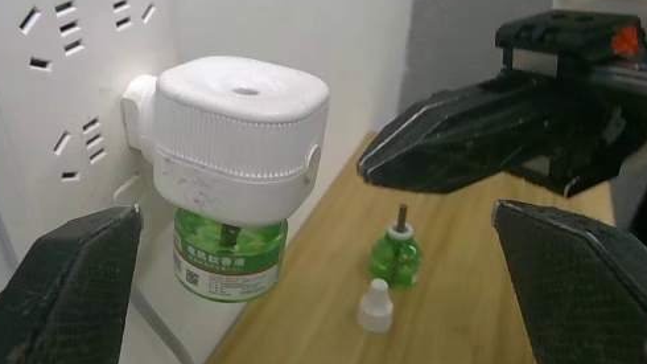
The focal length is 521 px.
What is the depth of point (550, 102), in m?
0.16
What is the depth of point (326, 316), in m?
0.42
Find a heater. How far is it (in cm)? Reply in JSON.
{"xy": [239, 130], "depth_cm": 15.6}
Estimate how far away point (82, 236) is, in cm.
7.9
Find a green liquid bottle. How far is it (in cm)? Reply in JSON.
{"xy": [228, 248], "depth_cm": 18.6}
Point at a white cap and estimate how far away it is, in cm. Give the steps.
Position in the image: (375, 310)
Edges: (358, 305), (393, 305)
Apparent size = 393 - 358 = 35 px
Real size ≈ 2.7 cm
Depth = focal length × real size / apparent size = 521 × 2.7 / 35 = 40.2 cm
